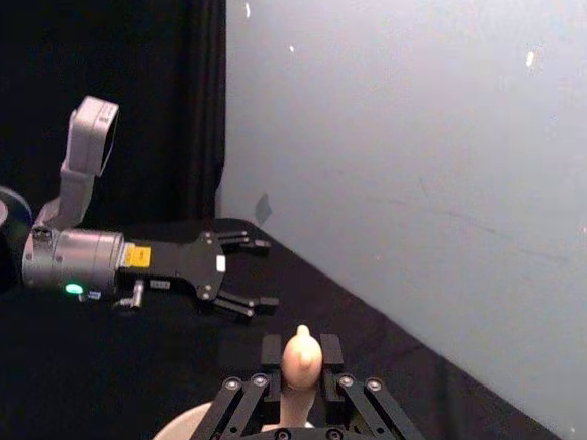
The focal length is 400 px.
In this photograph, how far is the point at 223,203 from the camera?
3.385 feet

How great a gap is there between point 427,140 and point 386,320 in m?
0.258

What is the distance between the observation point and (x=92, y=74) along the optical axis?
0.820 m

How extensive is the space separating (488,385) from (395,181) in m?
0.279

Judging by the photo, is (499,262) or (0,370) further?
(499,262)

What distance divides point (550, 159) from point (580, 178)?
32mm

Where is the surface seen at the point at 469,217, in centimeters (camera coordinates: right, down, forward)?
(20.8, -0.3, 47.6)

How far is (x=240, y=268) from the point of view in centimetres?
68.8

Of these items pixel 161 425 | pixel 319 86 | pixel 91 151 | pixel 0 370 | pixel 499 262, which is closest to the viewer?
pixel 91 151

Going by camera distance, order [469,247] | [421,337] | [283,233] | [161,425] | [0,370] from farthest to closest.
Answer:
[283,233] > [421,337] > [469,247] > [0,370] > [161,425]

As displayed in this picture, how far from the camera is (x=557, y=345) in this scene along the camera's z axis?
408 mm

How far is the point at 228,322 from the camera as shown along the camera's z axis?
0.530m

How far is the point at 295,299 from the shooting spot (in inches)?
23.99

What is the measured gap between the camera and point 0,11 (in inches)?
27.80

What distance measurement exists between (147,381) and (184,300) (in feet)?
0.559

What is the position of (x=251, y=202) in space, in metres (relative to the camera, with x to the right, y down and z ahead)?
(-0.098, -0.041, 0.912)

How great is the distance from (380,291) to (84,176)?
451 mm

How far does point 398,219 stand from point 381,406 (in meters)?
0.459

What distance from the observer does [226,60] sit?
0.938 metres

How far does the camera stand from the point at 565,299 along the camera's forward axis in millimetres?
399

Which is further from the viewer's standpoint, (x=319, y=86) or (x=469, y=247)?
(x=319, y=86)

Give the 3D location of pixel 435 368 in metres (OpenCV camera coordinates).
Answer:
(0.173, 0.181, 0.485)
